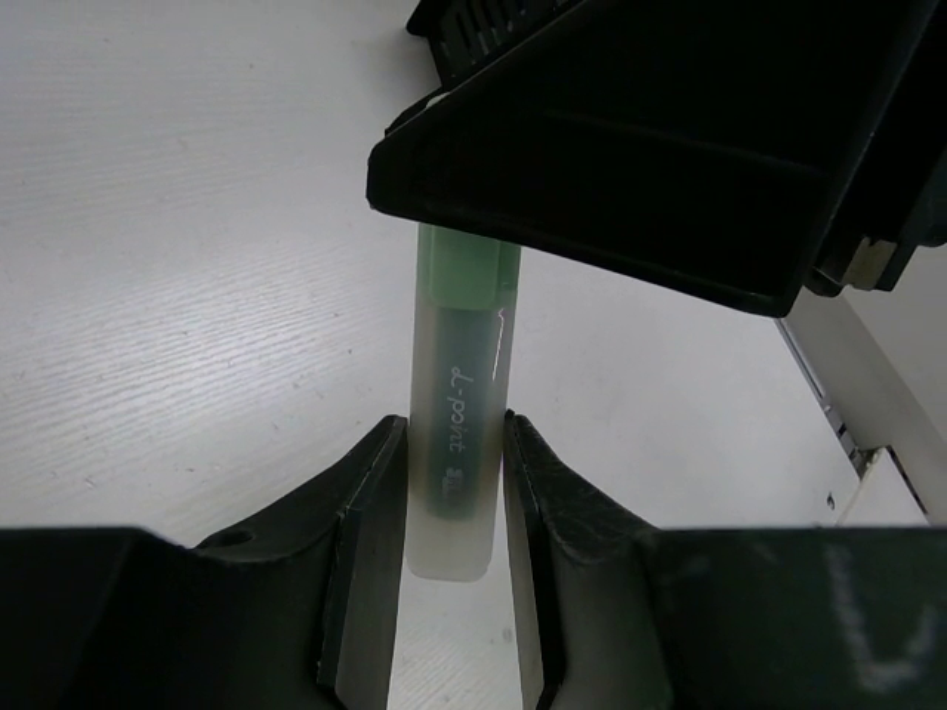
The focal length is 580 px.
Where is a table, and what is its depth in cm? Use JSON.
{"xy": [178, 266], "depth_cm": 29.0}
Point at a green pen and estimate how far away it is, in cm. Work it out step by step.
Position in the image: (465, 318)
Edge pixels: (411, 400), (504, 408)
Size in the image = sqrt((504 - 411)^2 + (408 - 400)^2) = 93 px
Real size: about 2.2 cm
Depth = focal length * real size / size in the image = 580 * 2.2 / 93 = 13.7 cm
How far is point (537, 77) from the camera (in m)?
0.10
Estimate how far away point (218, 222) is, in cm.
31.0
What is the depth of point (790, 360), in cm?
61.8
